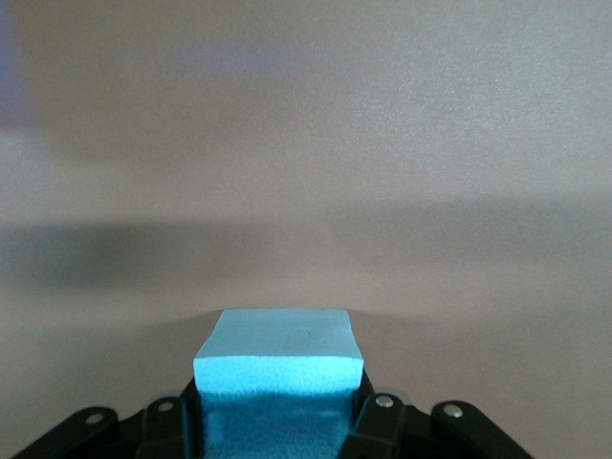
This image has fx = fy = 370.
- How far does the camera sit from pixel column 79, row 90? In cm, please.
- approximately 16.4 centimeters
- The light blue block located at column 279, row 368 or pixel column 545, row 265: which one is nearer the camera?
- the light blue block located at column 279, row 368
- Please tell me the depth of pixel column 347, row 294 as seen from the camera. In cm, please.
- approximately 17.9 centimeters
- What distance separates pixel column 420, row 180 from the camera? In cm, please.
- approximately 17.1 centimeters
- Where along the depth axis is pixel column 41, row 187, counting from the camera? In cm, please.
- approximately 17.1 centimeters
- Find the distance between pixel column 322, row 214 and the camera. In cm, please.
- approximately 17.3 centimeters
